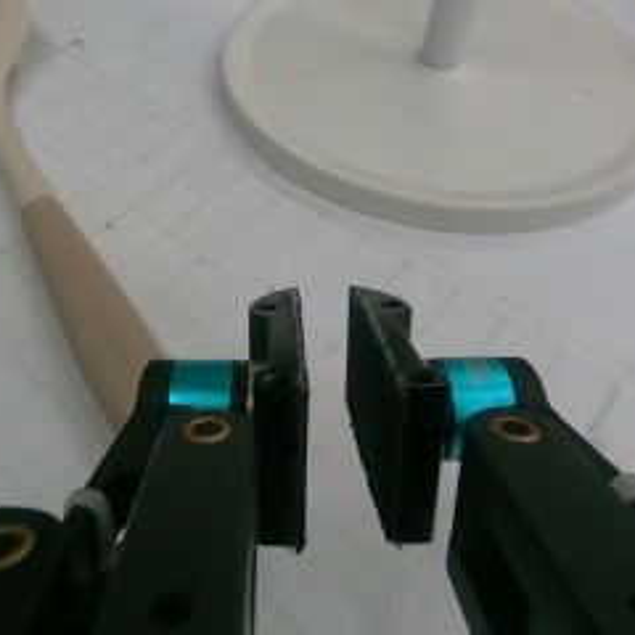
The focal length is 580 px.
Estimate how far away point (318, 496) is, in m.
0.16
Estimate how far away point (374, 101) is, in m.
0.25
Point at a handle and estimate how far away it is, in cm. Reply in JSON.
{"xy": [109, 339], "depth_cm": 17.8}
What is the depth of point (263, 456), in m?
0.08
